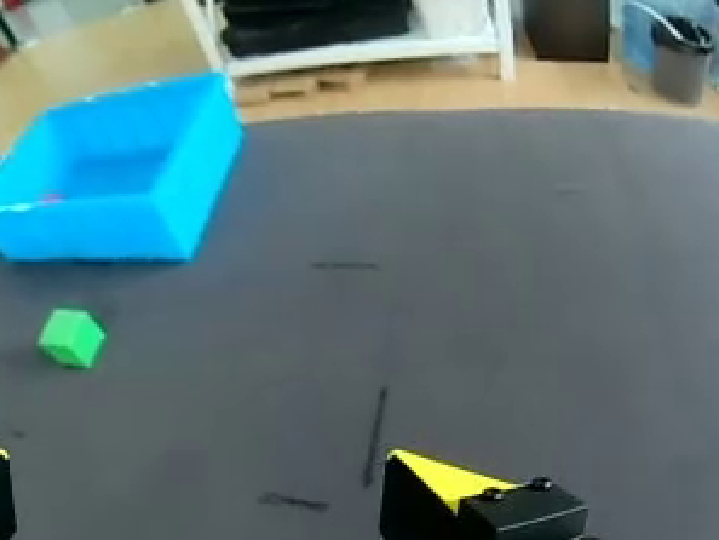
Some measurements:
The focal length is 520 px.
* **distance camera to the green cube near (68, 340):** 12.1 in
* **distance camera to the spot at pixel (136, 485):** 10.4 in
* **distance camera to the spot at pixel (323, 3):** 66.7 in
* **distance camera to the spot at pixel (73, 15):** 125.5 in
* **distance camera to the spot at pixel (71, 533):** 9.6 in
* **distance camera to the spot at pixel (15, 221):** 14.2 in
